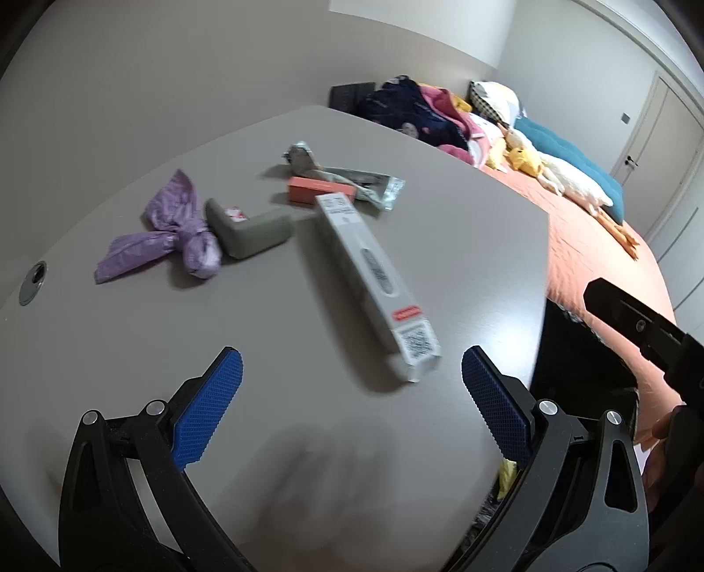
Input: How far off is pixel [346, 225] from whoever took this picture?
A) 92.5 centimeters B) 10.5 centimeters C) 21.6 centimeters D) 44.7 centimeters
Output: C) 21.6 centimeters
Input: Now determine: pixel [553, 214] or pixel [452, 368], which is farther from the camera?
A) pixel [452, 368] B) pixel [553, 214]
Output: B) pixel [553, 214]
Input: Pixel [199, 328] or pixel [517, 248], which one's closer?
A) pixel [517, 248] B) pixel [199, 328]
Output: B) pixel [199, 328]
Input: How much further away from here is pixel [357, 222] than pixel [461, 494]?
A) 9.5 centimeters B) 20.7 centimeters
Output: A) 9.5 centimeters
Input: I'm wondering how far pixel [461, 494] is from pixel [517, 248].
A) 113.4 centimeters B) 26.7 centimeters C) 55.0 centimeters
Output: B) 26.7 centimeters
